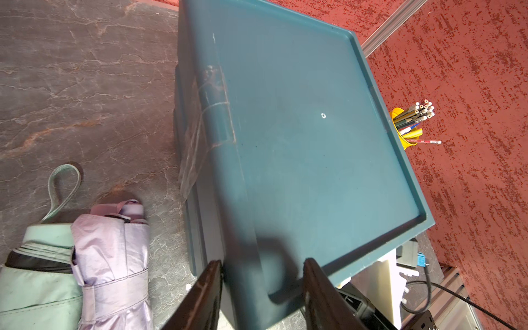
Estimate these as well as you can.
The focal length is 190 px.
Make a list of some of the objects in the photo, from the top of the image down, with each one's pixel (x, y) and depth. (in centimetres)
teal plastic drawer unit: [290, 152]; 12.3 cm
lavender folded umbrella: [109, 260]; 18.7 cm

